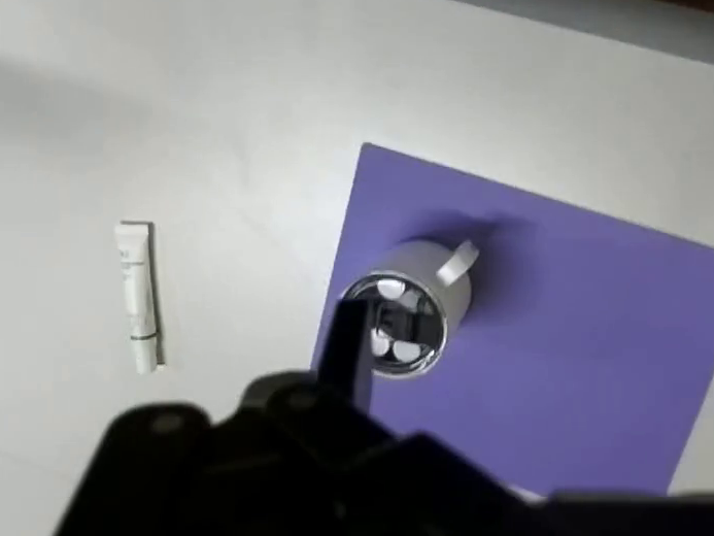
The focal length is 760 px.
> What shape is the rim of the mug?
Round
> What depth does the camera see the point at (144,123) at in millimetres? Format: JSON
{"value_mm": 690}
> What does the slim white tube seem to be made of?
Plastic
> At what distance from the camera does the point at (277,294) appear in millimetres? Format: JSON
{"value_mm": 693}
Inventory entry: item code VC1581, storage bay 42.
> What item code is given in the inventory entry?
The item code is VC1581.
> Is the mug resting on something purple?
Yes, it is
